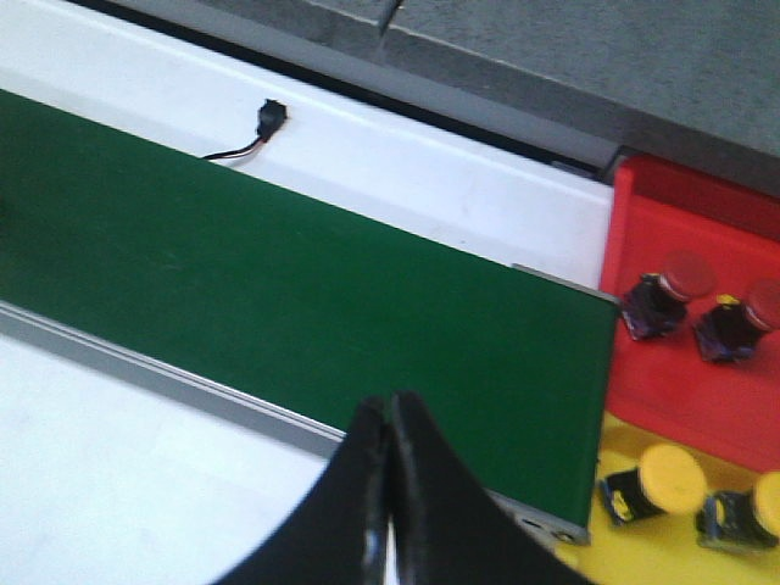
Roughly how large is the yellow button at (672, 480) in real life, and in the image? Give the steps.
Physical size ≈ 3.7 cm
Edge pixels: (672, 446), (672, 513)
Size in the image = 513 - 446 = 67 px
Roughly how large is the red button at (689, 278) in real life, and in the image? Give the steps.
Physical size ≈ 3.6 cm
Edge pixels: (676, 251), (699, 297)
Size in the image = sqrt((699 - 676)^2 + (297 - 251)^2) = 51 px
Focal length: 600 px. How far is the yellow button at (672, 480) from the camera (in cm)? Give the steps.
Depth = focal length * physical size / size in the image = 600 * 3.7 / 67 = 33.1 cm
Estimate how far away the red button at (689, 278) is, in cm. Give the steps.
Depth = focal length * physical size / size in the image = 600 * 3.6 / 51 = 42.4 cm
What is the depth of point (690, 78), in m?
0.499
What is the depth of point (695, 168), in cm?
49.7
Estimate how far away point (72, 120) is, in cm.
43.9
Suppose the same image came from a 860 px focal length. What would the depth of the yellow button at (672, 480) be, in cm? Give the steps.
Depth = focal length * physical size / size in the image = 860 * 3.7 / 67 = 47.5 cm
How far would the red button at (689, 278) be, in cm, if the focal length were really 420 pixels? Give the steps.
Depth = focal length * physical size / size in the image = 420 * 3.6 / 51 = 29.6 cm
